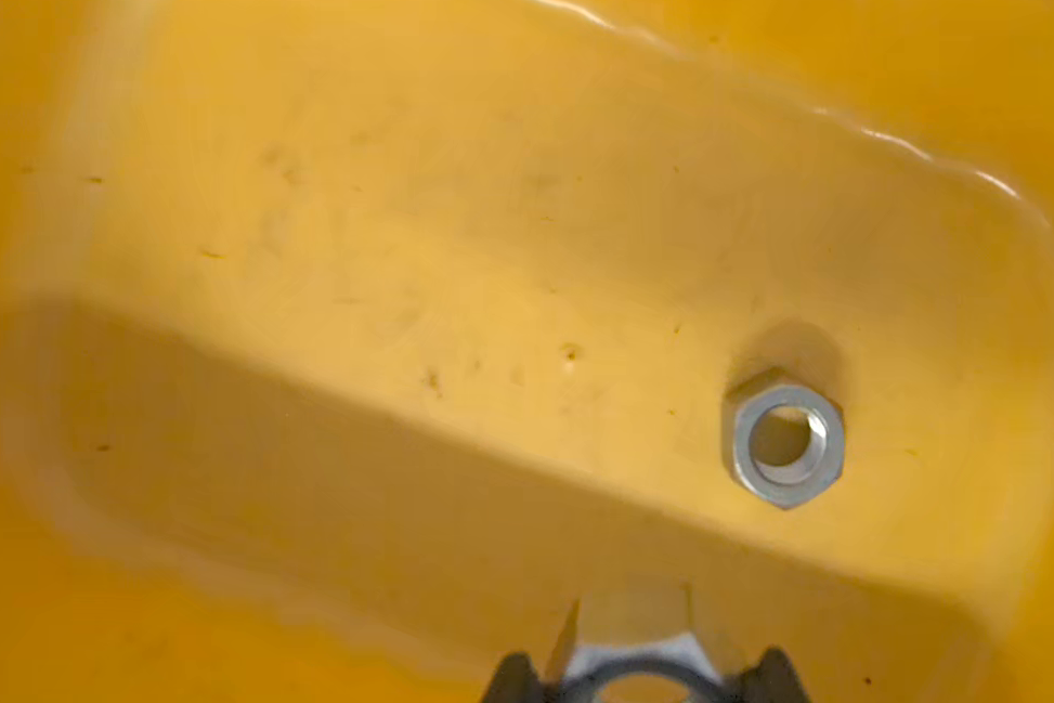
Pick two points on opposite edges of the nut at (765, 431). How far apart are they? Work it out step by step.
Real size ≈ 2.7 cm
Edge pixels: (726, 409), (840, 474)
Apparent size = √((840 − 726)² + (474 − 409)²) = 131 px
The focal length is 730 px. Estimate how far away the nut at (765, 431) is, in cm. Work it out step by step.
Depth = focal length × real size ÷ apparent size = 730 × 2.7 ÷ 131 = 15.0 cm
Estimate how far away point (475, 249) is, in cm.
15.3
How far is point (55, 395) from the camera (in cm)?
15.2
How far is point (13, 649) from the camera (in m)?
0.13
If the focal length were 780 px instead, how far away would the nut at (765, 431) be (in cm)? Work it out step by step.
Depth = focal length × real size ÷ apparent size = 780 × 2.7 ÷ 131 = 16.1 cm
